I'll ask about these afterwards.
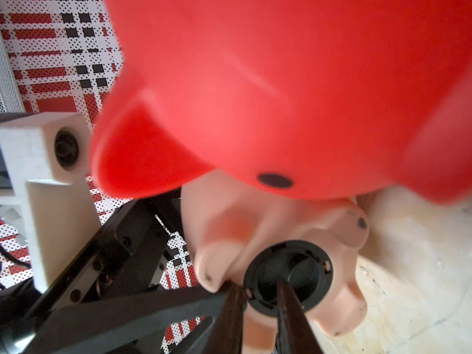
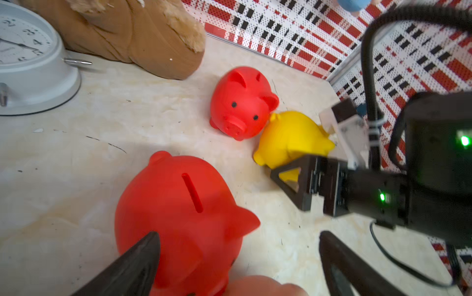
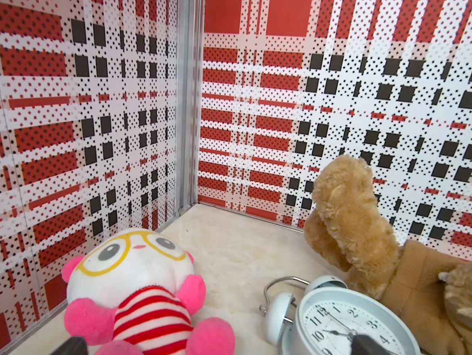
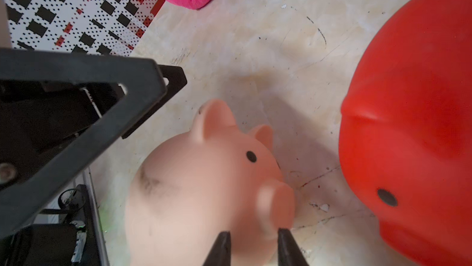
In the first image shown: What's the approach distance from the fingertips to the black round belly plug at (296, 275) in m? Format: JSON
{"estimate_m": 0.014}
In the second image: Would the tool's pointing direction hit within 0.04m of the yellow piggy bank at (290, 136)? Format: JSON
{"estimate": false}
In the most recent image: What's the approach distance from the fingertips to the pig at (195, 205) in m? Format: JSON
{"estimate_m": 0.009}
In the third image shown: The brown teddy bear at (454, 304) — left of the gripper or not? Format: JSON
{"estimate": false}
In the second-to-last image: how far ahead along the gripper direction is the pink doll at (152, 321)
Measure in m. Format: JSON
{"estimate_m": 0.089}
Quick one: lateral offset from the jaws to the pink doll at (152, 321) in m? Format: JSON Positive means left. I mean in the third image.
{"left_m": 0.051}
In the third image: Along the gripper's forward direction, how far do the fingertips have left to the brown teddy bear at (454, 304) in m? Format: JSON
{"estimate_m": 0.097}
